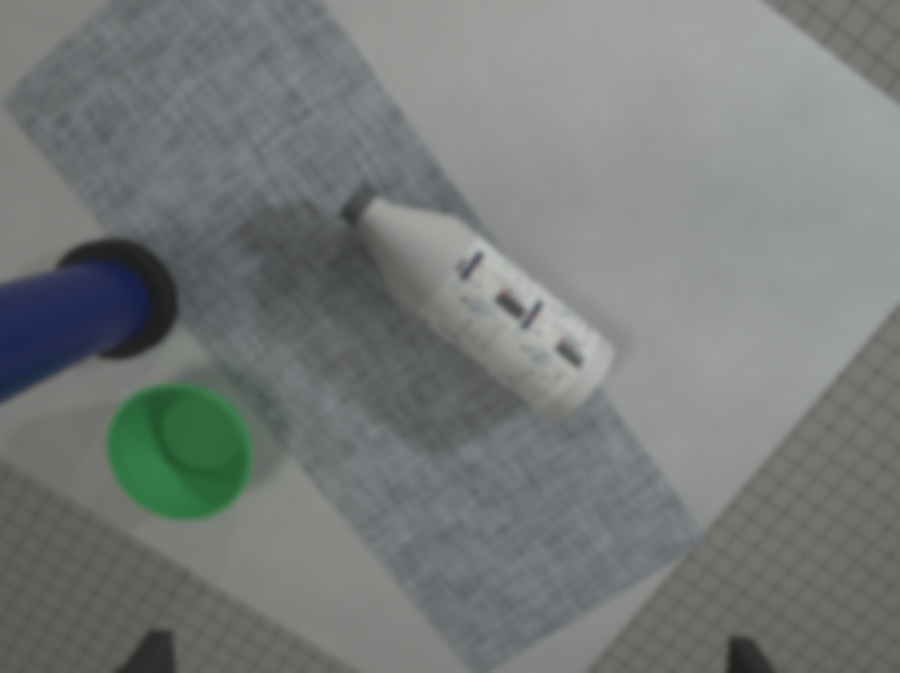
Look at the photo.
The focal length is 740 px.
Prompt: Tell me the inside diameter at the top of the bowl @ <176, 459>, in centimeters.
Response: 9.9

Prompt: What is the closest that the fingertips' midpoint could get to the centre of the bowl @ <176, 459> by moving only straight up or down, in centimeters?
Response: 23.9

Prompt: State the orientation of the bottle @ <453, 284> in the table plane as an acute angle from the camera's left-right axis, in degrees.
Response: 39

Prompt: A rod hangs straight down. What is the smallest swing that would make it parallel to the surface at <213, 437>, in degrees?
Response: 90

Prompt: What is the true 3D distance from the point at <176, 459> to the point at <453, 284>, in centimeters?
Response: 27.4

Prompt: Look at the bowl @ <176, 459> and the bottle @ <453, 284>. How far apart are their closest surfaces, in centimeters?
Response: 14.0

